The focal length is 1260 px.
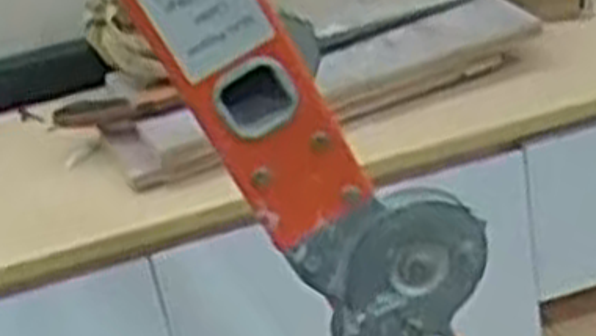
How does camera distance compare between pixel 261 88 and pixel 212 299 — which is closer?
pixel 261 88

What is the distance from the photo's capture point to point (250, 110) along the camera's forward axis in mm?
602

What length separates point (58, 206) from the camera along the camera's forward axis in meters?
1.34

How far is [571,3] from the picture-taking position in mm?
1579

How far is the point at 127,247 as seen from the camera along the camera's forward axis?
1283mm

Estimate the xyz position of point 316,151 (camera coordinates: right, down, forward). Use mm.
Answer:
(9, -8, 612)

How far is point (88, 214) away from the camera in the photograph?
51.81 inches

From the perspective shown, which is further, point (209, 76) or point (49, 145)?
point (49, 145)

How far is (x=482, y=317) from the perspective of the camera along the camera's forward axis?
151.1 centimetres

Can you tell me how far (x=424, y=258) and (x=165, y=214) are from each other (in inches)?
25.76

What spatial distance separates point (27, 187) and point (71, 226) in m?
0.09

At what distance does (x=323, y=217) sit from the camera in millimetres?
629

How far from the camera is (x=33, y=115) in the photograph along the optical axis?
1468mm

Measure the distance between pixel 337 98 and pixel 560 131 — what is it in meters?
0.31

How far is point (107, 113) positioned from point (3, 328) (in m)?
0.26

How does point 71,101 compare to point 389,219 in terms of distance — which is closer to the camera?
point 389,219

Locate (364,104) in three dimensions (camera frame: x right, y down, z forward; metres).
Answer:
(0.080, -0.077, 1.513)

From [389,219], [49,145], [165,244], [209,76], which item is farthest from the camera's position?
[49,145]

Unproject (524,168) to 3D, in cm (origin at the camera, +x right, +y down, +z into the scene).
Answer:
(24.6, 0.1, 136.1)

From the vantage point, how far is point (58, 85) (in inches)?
56.99

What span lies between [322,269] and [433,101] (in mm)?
889

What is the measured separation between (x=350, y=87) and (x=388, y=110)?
62mm

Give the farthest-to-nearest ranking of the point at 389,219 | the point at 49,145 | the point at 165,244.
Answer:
the point at 49,145
the point at 165,244
the point at 389,219
